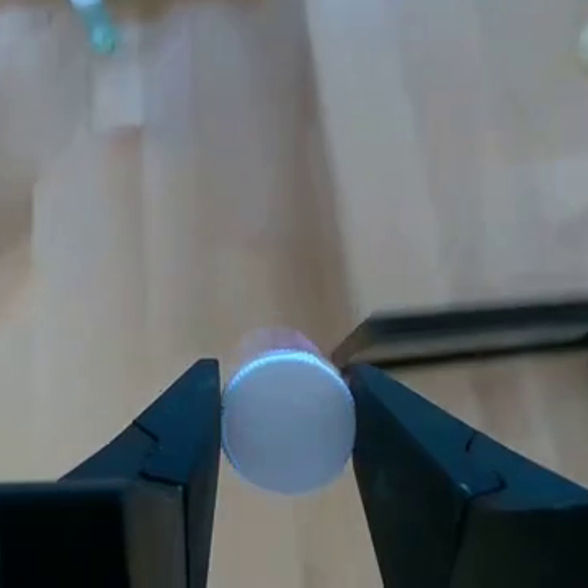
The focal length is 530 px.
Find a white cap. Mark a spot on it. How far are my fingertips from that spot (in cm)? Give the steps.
Where the fingertips would meet: pixel (293, 391), depth ≈ 11.0 cm
White cap: pixel (289, 415), depth ≈ 10.2 cm
Ahead = object depth − fingertip depth = 10.2 − 11.0 = -0.8 cm
Right of the fingertips ≈ -0.1 cm
Down from the fingertips ≈ 0.3 cm
Distance = √(ahead² + right² + down²) = √((-0.8)² + (-0.1)² + 0.3²) = 0.9 cm
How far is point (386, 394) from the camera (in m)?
0.089
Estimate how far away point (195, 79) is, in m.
0.475
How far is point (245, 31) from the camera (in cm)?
49.0
